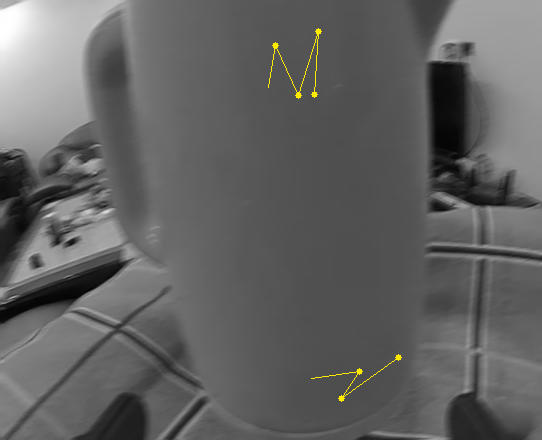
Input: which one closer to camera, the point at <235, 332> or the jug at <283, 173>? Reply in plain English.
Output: The jug at <283, 173> is closest.
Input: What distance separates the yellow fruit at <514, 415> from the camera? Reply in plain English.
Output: Depth: 5.1 in.
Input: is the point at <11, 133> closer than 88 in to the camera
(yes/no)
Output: no
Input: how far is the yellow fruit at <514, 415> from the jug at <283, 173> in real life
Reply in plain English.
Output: Looks like 6.2 in.
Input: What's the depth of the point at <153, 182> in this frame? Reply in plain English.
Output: 5.3 in or so.
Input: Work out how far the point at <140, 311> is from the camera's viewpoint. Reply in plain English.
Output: Its depth is about 9.5 in.
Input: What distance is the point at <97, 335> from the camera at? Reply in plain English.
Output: About 8.5 in from the camera.
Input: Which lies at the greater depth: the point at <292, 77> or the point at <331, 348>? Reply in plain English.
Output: It's the point at <331, 348>.
